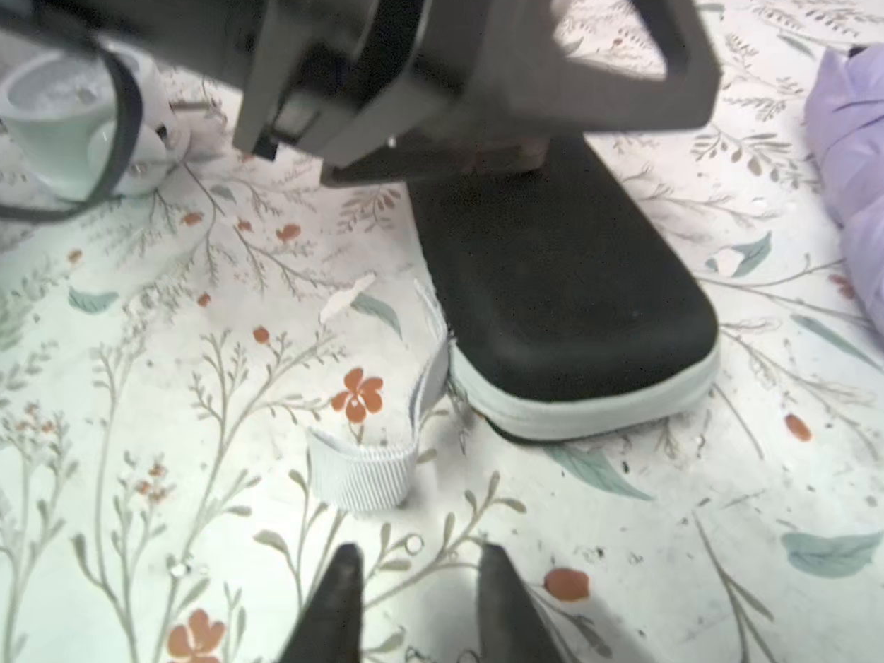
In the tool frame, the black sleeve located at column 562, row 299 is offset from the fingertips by 0.041 metres right, 0.028 metres up and 0.062 metres forward.
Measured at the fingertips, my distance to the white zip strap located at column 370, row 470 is 0.039 metres.
